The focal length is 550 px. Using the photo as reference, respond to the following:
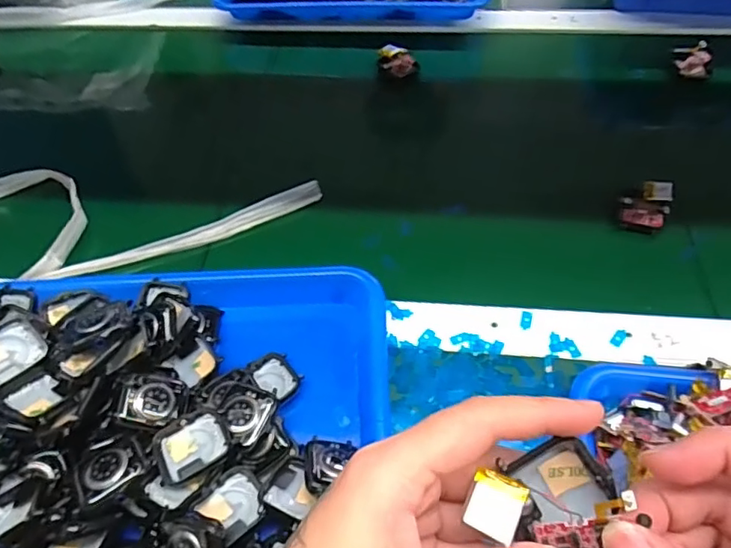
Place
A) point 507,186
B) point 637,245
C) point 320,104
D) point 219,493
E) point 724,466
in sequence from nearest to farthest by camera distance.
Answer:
point 724,466
point 219,493
point 637,245
point 507,186
point 320,104

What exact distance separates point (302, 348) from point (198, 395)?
85 millimetres

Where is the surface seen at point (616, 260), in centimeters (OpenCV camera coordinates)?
(22.0, -1.2, 48.6)

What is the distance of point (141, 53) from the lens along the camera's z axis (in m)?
0.89

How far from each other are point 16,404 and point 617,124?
27.87 inches

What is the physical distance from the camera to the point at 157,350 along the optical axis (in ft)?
1.22

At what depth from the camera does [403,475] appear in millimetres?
184

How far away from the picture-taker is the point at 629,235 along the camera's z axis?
474mm

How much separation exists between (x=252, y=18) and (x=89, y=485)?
0.55 metres

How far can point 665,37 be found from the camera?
2.213 feet

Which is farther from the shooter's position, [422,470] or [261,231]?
[261,231]

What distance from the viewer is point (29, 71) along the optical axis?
771 millimetres

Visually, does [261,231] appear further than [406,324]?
Yes

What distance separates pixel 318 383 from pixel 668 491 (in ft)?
0.84

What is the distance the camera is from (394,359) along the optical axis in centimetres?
40.8

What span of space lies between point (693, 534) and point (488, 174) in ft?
3.28

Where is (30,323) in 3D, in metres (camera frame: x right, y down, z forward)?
(-0.228, 0.033, 0.376)

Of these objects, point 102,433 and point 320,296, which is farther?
point 320,296

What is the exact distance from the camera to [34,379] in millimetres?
365

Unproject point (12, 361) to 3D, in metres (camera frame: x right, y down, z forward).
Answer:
(-0.234, 0.058, 0.366)

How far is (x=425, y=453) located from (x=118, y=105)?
823mm

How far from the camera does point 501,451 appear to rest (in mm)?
209

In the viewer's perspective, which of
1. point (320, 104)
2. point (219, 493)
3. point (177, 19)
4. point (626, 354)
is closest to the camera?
point (219, 493)
